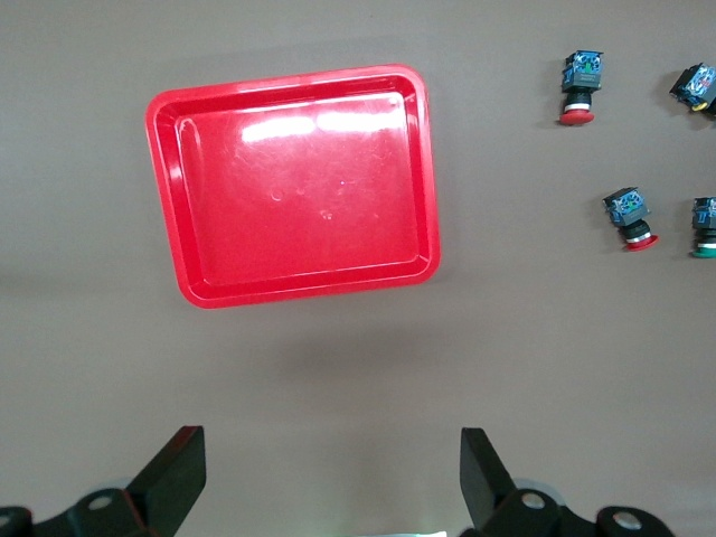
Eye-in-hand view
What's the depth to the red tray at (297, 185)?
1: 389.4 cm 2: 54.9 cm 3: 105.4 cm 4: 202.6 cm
2

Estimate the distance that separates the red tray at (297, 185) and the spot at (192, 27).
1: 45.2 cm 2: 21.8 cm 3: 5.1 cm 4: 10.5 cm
2

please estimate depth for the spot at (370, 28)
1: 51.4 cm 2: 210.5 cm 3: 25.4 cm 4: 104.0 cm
1

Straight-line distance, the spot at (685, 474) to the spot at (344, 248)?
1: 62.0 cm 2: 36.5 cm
1

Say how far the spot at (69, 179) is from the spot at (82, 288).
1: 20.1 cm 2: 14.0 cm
2

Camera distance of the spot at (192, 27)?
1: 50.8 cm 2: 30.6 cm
1

